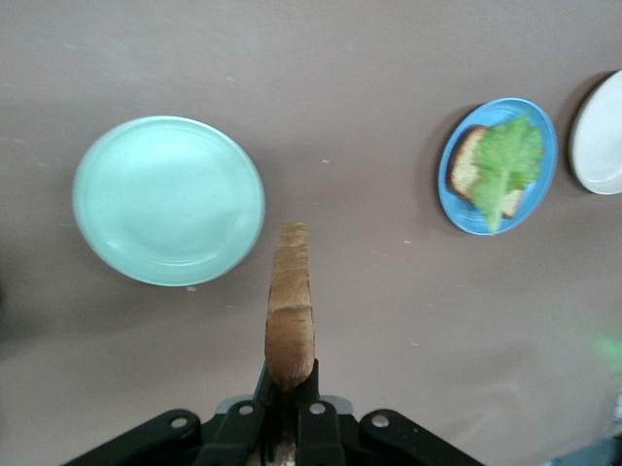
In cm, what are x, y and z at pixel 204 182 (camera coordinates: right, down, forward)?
(-12.9, -6.5, 44.3)

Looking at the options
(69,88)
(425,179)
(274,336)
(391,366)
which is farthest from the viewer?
(391,366)

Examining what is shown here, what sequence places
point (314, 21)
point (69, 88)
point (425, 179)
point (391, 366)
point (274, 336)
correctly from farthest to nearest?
point (391, 366)
point (425, 179)
point (314, 21)
point (69, 88)
point (274, 336)

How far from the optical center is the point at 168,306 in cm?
48.9

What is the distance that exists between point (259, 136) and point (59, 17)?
0.727 ft

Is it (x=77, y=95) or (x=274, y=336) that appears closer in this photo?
(x=274, y=336)

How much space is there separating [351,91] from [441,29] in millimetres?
142

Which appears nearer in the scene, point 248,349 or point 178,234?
point 178,234

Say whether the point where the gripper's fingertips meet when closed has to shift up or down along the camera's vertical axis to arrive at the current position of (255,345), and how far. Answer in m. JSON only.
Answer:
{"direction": "down", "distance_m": 0.095}

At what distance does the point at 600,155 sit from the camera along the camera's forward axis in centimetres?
60.9

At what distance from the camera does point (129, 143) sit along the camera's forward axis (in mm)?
399

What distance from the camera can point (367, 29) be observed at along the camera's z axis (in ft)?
1.465

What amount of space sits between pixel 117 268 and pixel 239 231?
14.6 cm

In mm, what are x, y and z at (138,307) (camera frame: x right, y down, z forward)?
(-224, 90, 478)

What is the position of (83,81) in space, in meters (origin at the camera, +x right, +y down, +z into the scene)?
(-0.237, -0.160, 0.383)

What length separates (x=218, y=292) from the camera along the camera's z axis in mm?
503

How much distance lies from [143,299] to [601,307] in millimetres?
842

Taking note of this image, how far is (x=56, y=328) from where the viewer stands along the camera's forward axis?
17.99 inches

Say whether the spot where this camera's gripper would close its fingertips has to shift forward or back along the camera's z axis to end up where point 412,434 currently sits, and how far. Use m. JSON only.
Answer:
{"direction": "back", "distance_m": 0.062}

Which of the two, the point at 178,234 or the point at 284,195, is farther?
the point at 284,195

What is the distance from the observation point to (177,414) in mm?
111

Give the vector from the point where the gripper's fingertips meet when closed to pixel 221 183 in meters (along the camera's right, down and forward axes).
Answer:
(-0.100, -0.125, 0.283)

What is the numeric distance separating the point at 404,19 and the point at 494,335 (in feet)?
1.797

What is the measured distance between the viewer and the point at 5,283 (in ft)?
1.392

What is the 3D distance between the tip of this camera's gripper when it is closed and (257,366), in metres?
0.423

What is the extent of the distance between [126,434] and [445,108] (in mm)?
521

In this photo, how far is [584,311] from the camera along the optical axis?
73.9 centimetres
